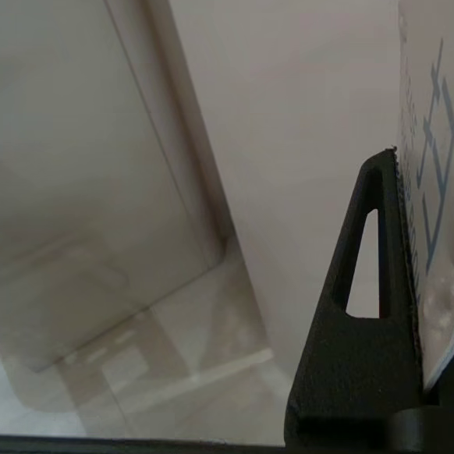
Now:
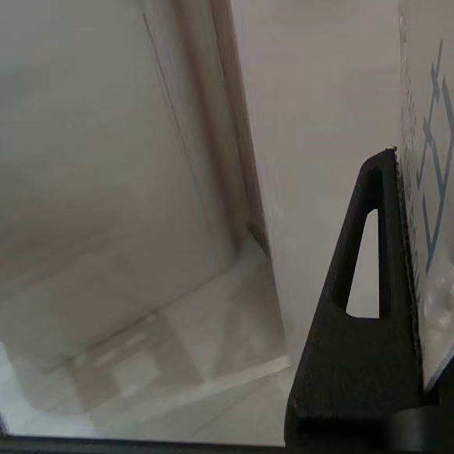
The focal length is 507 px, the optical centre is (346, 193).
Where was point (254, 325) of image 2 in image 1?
[239, 319]
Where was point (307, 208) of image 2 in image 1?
[254, 171]
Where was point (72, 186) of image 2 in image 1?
[52, 180]
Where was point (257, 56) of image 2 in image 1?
[191, 22]
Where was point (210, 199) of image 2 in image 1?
[191, 195]
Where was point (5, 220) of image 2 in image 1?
out of view
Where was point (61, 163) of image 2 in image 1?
[40, 157]
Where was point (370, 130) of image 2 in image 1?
[282, 72]
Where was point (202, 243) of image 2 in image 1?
[186, 240]
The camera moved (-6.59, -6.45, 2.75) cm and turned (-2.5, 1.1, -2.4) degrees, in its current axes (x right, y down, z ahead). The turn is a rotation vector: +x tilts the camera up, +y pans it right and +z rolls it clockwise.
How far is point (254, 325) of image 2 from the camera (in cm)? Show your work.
Same point in image 1: (239, 319)
Lens distortion: small
Without the rotation = (239, 319) rotated by (2.5, -1.1, 2.4) degrees = (225, 291)
Parallax in y = 291 - 325 = -34 px
Pixels from centre = 291 - 193 = 98 px
Depth = (focal length * move down - pixels from centre * move ahead) / parallax = (507 * (-6.45) - 98 * 2.75) / (-34) = (-3270.15 - 269.5) / (-34) = -3539.65 / (-34) = 104.1 cm
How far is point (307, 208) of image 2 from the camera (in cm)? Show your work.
Same point in image 1: (254, 171)
Lens distortion: small
Without the rotation = (254, 171) rotated by (2.5, -1.1, 2.4) degrees = (245, 145)
Parallax in y = 145 - 208 = -63 px
Pixels from centre = 145 - 193 = -48 px
Depth = (focal length * move down - pixels from centre * move ahead) / parallax = (507 * (-6.45) - (-48) * 2.75) / (-63) = (-3270.15 - (-132)) / (-63) = -3138.15 / (-63) = 49.8 cm
